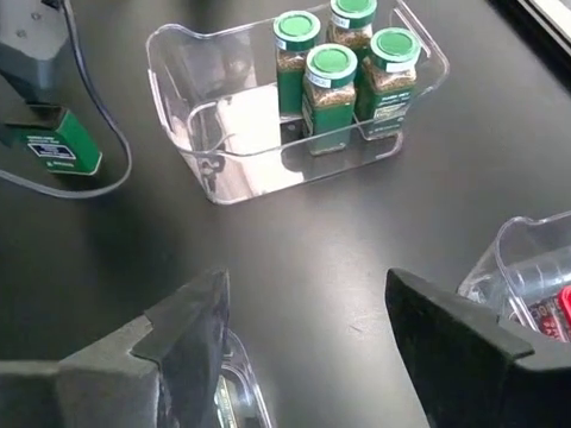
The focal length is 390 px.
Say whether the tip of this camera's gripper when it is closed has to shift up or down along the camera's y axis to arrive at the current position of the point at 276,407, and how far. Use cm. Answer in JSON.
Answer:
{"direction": "down", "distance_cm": 14.1}

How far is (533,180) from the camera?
0.41 metres

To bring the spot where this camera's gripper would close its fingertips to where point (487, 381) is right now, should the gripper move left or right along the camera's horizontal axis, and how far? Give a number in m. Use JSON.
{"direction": "right", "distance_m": 0.026}

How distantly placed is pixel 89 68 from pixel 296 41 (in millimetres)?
332

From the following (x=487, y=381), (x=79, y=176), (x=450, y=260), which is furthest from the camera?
(x=79, y=176)

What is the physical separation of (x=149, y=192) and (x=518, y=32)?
0.53 meters

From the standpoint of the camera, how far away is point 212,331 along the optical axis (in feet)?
0.29

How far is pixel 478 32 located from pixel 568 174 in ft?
0.78

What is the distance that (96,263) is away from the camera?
384 mm

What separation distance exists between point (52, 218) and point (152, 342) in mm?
420

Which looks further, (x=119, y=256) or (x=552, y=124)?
(x=552, y=124)

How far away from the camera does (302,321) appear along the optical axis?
0.35 metres

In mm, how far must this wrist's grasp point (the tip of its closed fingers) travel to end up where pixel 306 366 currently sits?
249

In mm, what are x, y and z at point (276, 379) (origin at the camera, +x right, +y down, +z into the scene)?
(-8, 141, 327)

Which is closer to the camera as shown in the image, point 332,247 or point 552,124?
point 332,247

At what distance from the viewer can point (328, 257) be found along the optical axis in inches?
14.96

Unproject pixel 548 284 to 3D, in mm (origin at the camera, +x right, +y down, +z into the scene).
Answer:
(225, 61, 335)

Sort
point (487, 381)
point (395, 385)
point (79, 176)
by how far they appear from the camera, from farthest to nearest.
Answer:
point (79, 176)
point (395, 385)
point (487, 381)

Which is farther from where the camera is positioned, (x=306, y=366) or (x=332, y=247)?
(x=332, y=247)

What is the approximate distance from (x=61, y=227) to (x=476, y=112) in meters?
0.49

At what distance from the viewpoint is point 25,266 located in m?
0.39

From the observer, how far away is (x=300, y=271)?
14.72 inches

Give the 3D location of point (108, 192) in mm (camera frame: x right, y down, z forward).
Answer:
(-198, -25, 424)

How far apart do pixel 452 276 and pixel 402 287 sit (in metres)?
0.30

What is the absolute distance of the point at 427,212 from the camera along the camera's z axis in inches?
15.78

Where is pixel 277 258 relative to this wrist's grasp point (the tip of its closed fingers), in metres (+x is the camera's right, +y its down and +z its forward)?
(-0.015, 0.025, 0.271)

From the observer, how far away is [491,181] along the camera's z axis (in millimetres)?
417
